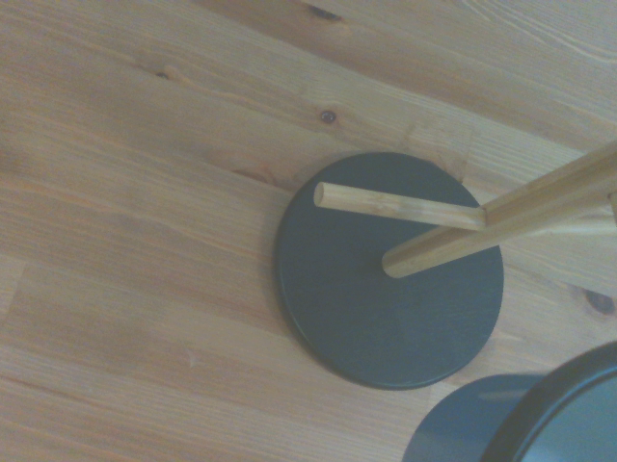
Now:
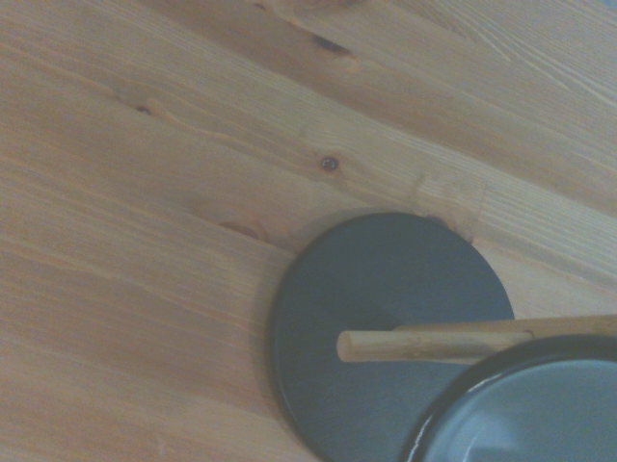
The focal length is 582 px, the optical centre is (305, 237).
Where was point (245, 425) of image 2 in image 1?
[263, 342]
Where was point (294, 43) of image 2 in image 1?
[291, 13]
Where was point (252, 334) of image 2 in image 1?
[265, 264]
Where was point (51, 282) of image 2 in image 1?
[90, 222]
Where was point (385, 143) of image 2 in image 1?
[377, 97]
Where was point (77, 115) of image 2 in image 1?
[105, 81]
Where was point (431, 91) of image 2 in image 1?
[417, 50]
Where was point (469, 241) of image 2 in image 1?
[459, 180]
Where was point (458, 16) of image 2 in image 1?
out of view
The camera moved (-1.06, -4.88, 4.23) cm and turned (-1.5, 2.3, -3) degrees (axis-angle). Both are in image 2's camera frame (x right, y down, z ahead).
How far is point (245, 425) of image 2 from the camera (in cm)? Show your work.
Same point in image 1: (263, 342)
Lens distortion: small
With the camera's turn undone = (263, 342) rotated by (1.5, -2.3, 3) degrees = (235, 324)
Disparity in y = 324 - 425 = -101 px
Pixels from centre = 324 - 237 = 87 px
Depth = (focal length · move down - pixels from centre · move ahead) / disparity = (582 · (-4.88) - 87 · 4.23) / (-101) = (-2840.16 - 368.01) / (-101) = -3208.17 / (-101) = 31.8 cm
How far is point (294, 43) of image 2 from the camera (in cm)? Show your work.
Same point in image 1: (291, 13)
Lens distortion: small
With the camera's turn undone = (291, 13) rotated by (1.5, -2.3, 3) degrees = (280, -6)
Disparity in y = -6 - 43 = -49 px
Pixels from centre = -6 - 237 = -243 px
Depth = (focal length · move down - pixels from centre · move ahead) / disparity = (582 · (-4.88) - (-243) · 4.23) / (-49) = (-2840.16 - (-1027.89)) / (-49) = -1812.27 / (-49) = 37.0 cm
